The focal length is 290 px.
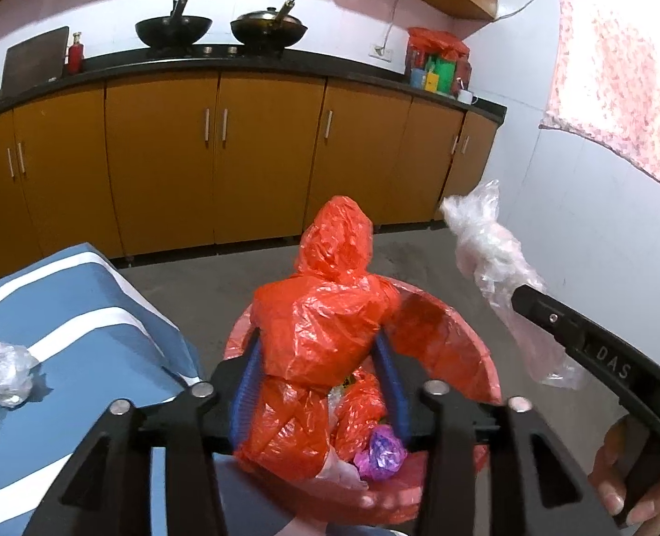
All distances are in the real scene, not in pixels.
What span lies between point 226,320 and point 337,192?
0.684m

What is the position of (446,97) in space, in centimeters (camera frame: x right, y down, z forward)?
(55.5, -79.2, 110.0)

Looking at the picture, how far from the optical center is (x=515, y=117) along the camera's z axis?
1.243 metres

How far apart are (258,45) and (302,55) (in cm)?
42.0

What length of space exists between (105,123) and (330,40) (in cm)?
121.5

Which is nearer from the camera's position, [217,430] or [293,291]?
[217,430]

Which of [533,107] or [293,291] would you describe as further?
[533,107]

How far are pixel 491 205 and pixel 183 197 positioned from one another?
97.3cm

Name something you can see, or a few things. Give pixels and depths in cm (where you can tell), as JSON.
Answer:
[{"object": "clear bag", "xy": [485, 247]}, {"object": "red-lined trash bin", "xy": [462, 331], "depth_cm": 31.5}, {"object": "crumpled red plastic bag", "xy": [322, 312], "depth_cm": 10.5}]

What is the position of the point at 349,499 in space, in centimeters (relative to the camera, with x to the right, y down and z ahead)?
(1.5, 15.8, 15.0)

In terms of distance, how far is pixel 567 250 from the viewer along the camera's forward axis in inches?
45.20

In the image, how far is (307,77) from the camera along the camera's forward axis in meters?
0.829

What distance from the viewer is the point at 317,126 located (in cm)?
96.3

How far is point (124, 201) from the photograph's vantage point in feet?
2.596

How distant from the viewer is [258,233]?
1.148 meters

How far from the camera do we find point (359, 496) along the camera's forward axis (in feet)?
0.498

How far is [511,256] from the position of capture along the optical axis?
0.157 m

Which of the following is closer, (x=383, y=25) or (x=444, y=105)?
(x=444, y=105)
